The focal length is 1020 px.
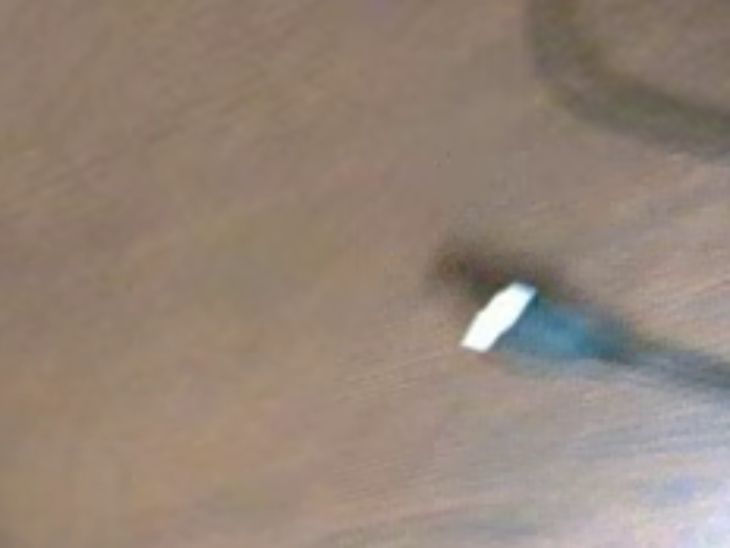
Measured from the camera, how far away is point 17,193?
1.206 feet

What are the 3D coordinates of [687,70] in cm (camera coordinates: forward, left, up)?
(35.3, -9.7, 6.3)

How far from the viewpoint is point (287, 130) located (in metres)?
0.361

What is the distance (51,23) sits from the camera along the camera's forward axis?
364 mm

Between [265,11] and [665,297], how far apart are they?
16.2 centimetres

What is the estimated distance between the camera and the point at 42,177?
1.204 feet

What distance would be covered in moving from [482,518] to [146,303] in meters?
0.138

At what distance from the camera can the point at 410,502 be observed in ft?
1.198

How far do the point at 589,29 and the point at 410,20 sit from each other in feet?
0.183

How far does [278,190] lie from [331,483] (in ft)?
0.344

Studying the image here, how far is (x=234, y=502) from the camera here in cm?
36.9

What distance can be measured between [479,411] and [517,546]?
4.8 centimetres

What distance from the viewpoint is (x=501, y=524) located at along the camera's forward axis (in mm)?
364

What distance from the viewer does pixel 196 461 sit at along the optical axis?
36.9 centimetres

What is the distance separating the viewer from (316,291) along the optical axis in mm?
363

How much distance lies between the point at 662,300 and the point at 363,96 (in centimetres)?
11.7

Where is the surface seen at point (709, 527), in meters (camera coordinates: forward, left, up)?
(0.360, -0.108, -0.082)

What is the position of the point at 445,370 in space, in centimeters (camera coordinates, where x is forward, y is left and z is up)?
(36.2, -2.5, -3.3)
